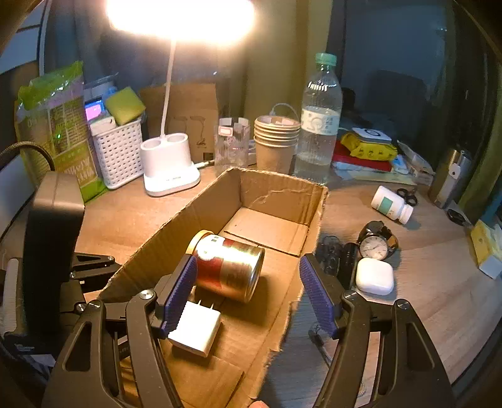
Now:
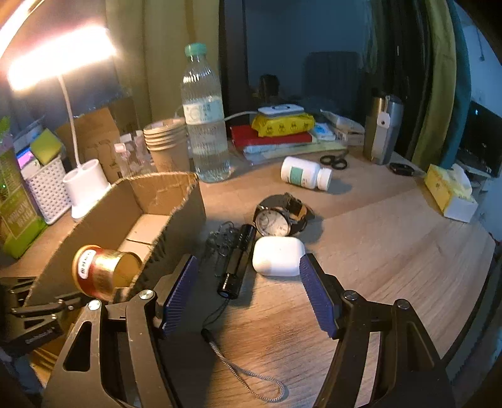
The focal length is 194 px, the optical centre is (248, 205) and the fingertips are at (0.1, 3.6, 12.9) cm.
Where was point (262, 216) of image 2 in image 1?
[368, 239]
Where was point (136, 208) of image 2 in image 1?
[237, 200]
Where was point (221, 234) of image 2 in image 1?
[327, 247]
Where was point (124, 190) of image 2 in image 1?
[232, 179]
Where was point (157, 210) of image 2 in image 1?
[260, 208]
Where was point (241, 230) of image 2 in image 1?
[345, 248]
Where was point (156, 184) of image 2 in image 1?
[273, 183]
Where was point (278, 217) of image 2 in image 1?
[381, 244]
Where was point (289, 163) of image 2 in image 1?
[382, 193]
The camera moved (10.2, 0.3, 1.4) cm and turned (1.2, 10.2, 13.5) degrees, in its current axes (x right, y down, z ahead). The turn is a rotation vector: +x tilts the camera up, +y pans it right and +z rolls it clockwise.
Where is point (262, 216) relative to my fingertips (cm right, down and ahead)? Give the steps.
Same point in image 1: (368, 239)
Lens distortion: too large to triangulate
Estimated depth ≈ 21.3 cm
Right of the camera = (x - centre x) * depth / focal length = (262 - 248) * 21.3 / 194 = 1.5 cm
Down from the camera = (y - centre y) * depth / focal length = (216 - 205) * 21.3 / 194 = 1.2 cm
Offset = (right, down, depth) - fingertips = (1.5, 1.2, 21.3) - (0.1, 3.6, 12.9) = (1.4, -2.4, 8.4) cm
Between the fingers? no
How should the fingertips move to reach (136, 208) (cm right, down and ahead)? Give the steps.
Same point in image 1: (237, 200)
Lens distortion: too large to triangulate
Estimated depth ≈ 25.2 cm
Right of the camera ≈ -16.4 cm
Down from the camera ≈ 0.4 cm
Offset = (right, down, depth) - fingertips = (-16.4, 0.4, 25.2) - (0.1, 3.6, 12.9) = (-16.5, -3.2, 12.3) cm
Between the fingers? no
